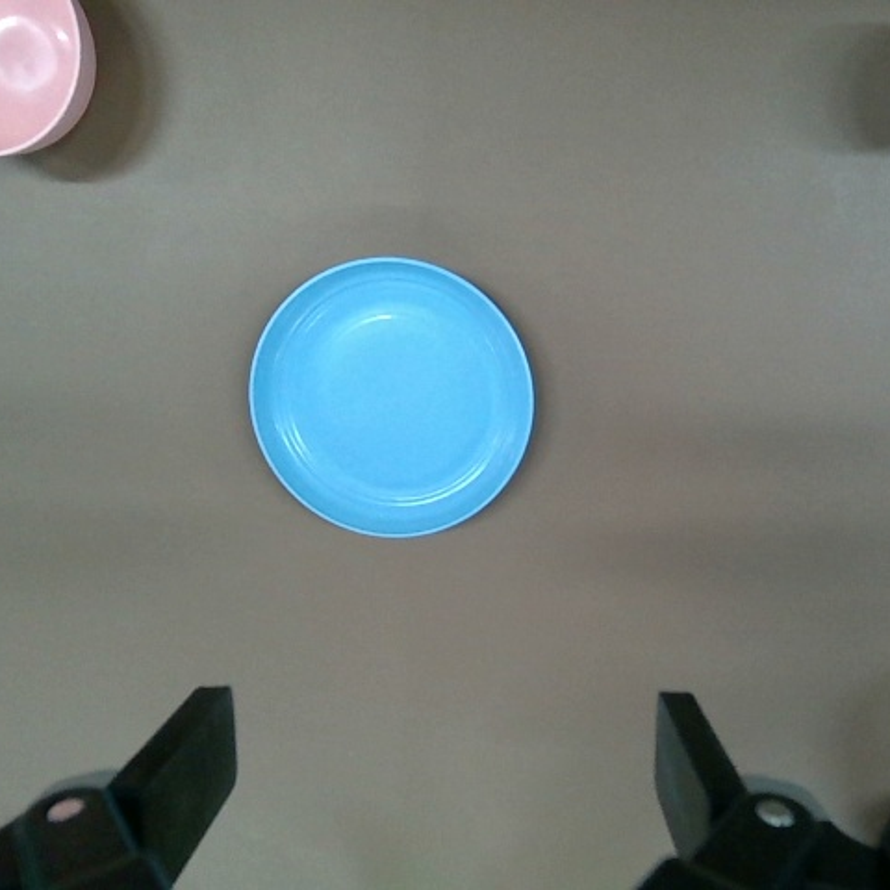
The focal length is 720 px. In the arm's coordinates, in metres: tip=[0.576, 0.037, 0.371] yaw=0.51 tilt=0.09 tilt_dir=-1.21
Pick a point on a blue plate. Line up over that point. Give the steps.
Blue plate: at (390, 390)
Where the gripper would land: (486, 426)
Gap right in the image ≈ -0.069 m
Gap up in the image ≈ 0.026 m
Image right, in the arm's axes = (cos(yaw), sin(yaw)) = (cos(0.51), sin(0.51)) = (0.873, 0.488)
Image up, in the arm's axes = (-sin(yaw), cos(yaw)) = (-0.488, 0.873)
Move = gap right × image right + gap up × image up = -0.069 × (0.873, 0.488) + 0.026 × (-0.488, 0.873) = (-0.073, -0.011) m
Target = tip + move = (0.576, 0.037) + (-0.073, -0.011) = (0.503, 0.026) m
Length of the move = √((-0.073)² + (-0.011)²) = 0.074 m
Lined up before moving (within 0.02 m)? 0.074 ≥ 0.02, so no
